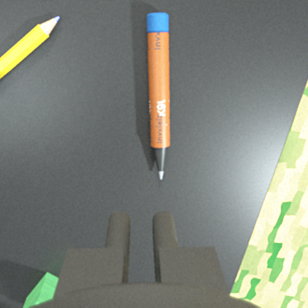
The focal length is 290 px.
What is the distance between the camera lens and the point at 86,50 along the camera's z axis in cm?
18.7

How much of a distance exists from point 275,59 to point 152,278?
7.73 inches

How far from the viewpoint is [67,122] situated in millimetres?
199

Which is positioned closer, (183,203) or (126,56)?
(126,56)

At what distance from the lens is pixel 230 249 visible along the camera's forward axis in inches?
9.75

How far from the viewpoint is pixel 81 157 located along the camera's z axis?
20.8cm

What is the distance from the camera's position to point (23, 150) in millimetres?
201

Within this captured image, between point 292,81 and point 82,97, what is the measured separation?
0.149 m

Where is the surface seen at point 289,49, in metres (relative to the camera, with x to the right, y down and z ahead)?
(0.093, -0.072, 0.202)

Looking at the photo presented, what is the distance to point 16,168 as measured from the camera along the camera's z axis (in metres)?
0.205

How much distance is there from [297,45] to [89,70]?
0.469 ft

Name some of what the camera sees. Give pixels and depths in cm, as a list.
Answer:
- marker (159, 86): 18.6 cm
- pencil (3, 65): 17.6 cm

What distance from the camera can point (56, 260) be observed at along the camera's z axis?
231 mm

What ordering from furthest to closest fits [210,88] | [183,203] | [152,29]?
[183,203], [210,88], [152,29]

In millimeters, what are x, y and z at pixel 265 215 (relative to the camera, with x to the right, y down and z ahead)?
(387, 213, 1017)

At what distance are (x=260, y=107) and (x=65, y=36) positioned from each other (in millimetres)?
143

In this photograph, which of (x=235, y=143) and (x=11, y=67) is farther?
(x=235, y=143)

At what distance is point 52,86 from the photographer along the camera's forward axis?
191 millimetres
